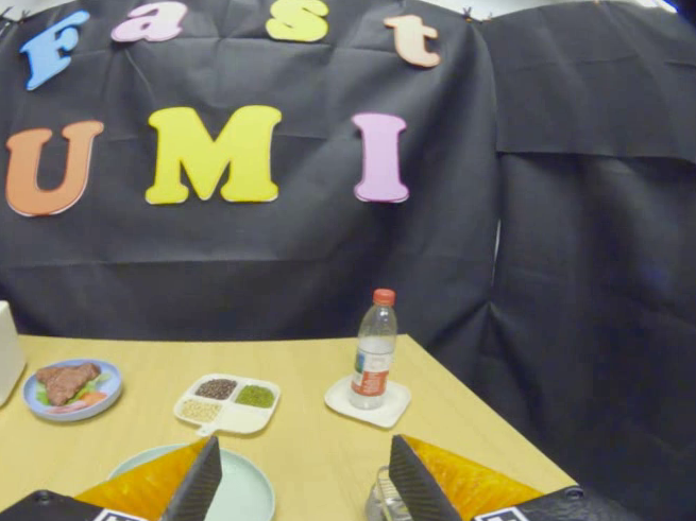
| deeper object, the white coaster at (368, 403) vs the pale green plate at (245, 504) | white coaster |
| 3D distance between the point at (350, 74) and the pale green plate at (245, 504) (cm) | 118.0 |
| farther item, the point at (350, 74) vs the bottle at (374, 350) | point at (350, 74) |
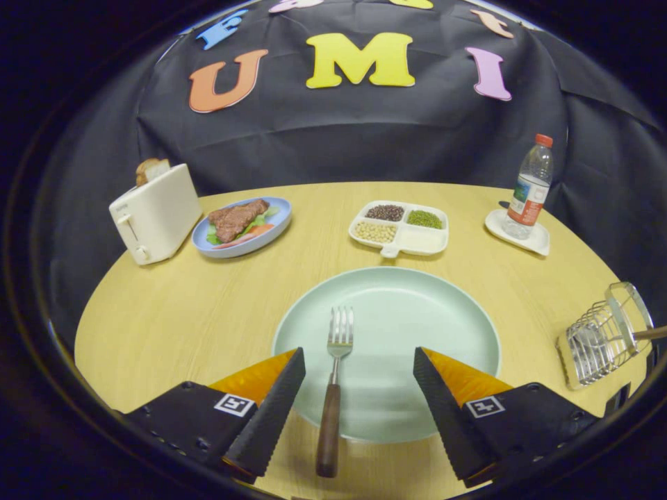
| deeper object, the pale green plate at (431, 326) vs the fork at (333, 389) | pale green plate |
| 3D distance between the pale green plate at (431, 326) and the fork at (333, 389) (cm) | 12.5 |
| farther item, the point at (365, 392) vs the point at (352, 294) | point at (352, 294) |
